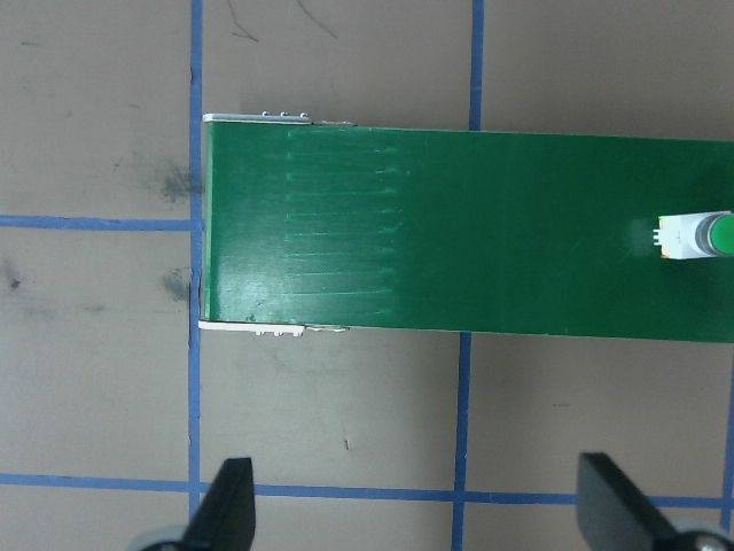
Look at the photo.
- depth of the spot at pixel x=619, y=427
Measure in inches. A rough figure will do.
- 19 in
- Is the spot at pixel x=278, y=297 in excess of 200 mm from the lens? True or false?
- true
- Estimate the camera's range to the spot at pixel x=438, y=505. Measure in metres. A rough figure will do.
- 0.48 m
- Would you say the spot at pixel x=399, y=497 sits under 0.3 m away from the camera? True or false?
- false
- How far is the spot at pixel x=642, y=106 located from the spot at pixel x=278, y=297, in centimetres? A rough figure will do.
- 35 cm
